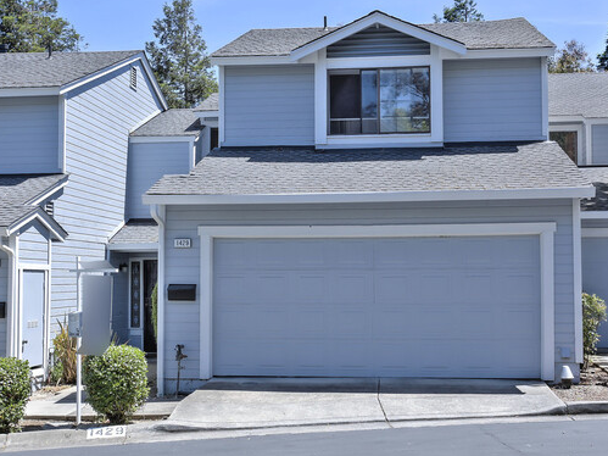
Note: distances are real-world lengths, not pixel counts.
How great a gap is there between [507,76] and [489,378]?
6752 millimetres

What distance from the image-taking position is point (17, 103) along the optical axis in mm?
16798

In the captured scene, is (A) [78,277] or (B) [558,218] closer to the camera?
(B) [558,218]

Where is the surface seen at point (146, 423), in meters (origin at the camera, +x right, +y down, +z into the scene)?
(-2.15, 2.68, 10.11)

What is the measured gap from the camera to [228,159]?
584 inches

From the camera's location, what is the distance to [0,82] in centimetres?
1681

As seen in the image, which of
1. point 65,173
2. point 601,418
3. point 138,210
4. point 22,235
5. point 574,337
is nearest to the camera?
point 601,418

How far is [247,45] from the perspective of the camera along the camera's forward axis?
654 inches

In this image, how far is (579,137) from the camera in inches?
837

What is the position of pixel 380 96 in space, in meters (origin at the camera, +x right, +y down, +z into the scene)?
(1.60, -2.73, 15.36)

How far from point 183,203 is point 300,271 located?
7.36ft

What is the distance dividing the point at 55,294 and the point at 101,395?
6.49 m

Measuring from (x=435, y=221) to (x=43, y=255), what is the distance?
7.91 m

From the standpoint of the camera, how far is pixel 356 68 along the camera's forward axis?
1555 cm

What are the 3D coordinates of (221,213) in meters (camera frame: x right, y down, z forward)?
(-1.39, -0.24, 12.45)

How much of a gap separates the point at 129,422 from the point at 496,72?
10216 millimetres

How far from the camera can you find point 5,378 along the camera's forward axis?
9.96m

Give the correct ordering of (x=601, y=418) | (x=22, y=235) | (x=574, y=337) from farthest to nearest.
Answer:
1. (x=22, y=235)
2. (x=574, y=337)
3. (x=601, y=418)

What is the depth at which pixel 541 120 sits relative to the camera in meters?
15.2

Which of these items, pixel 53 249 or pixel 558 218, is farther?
pixel 53 249

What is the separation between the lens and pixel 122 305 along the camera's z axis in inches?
744

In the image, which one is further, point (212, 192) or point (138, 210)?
point (138, 210)

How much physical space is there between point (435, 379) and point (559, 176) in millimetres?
3966
